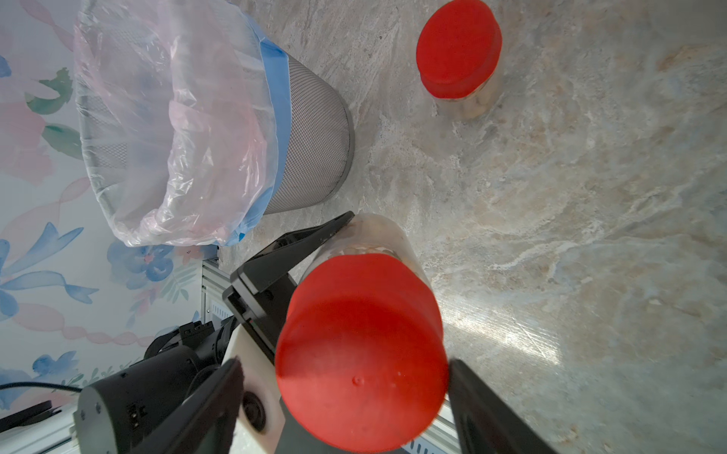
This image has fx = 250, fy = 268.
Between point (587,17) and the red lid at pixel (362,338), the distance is 39.3cm.
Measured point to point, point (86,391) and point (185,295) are 63.4cm apart.
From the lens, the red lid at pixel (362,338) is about 8.3cm away.
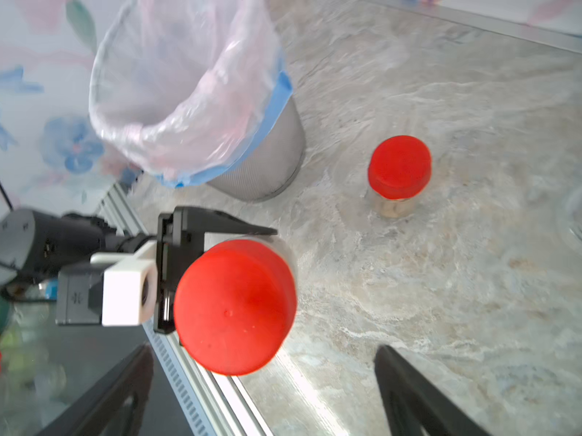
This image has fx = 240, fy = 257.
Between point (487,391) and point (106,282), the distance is 43.8cm.
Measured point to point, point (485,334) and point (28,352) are 105.5cm apart.
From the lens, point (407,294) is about 38.7cm away.
